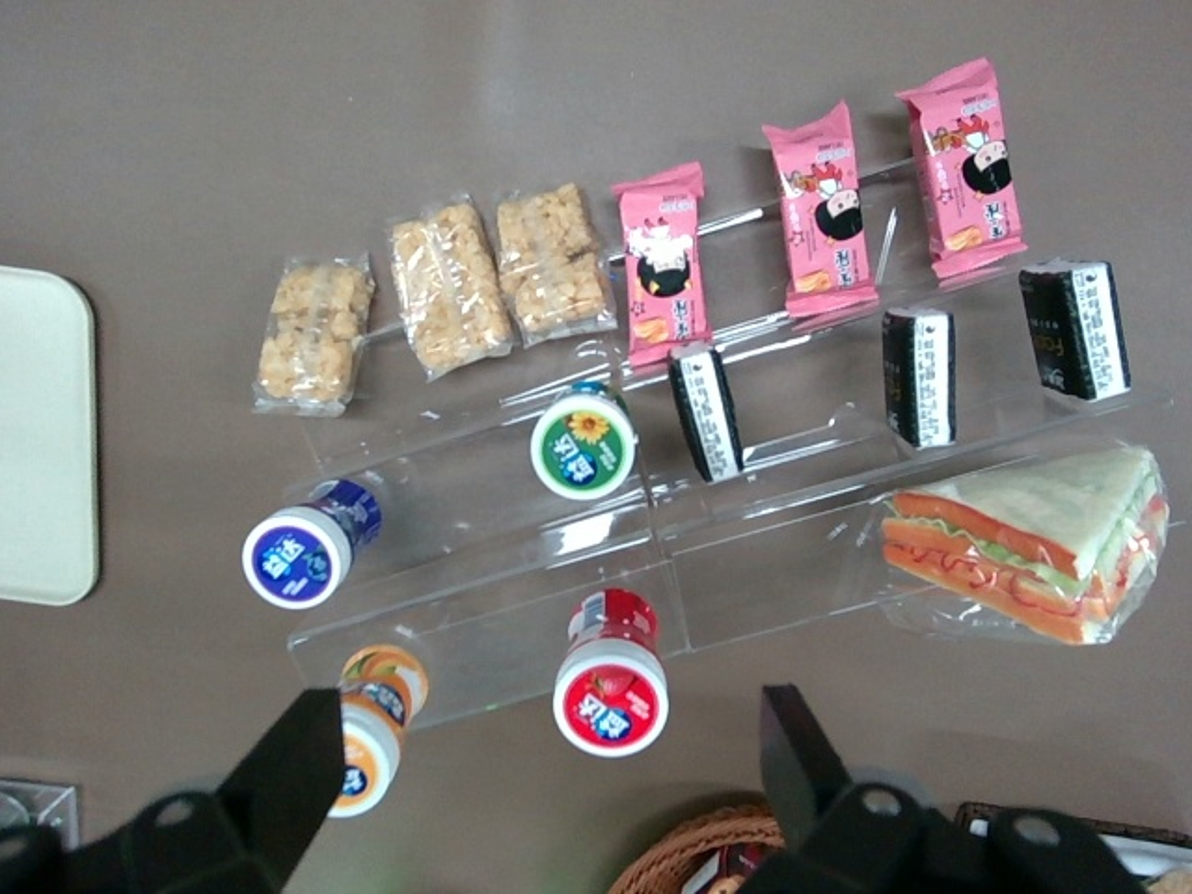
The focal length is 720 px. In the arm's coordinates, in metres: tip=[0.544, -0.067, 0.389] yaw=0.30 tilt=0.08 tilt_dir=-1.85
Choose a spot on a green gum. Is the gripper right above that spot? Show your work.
Green gum: pixel (583, 447)
Where the gripper would land: (607, 464)
Offset right in the picture: about -0.012 m
Offset up in the picture: about 0.009 m
Picture right, in the arm's axes = (cos(yaw), sin(yaw)) = (cos(0.30), sin(0.30)) = (0.955, 0.296)
Picture up, in the arm's axes = (-sin(yaw), cos(yaw)) = (-0.296, 0.955)
Move = offset right * picture right + offset up * picture up = -0.012 * (0.955, 0.296) + 0.009 * (-0.296, 0.955) = (-0.014, 0.005) m
Goal = tip + move = (0.544, -0.067) + (-0.014, 0.005) = (0.530, -0.062) m
Length of the move = sqrt((-0.014)^2 + 0.005^2) = 0.015 m
Lined up (within 0.02 m)? 0.015 < 0.02, so yes
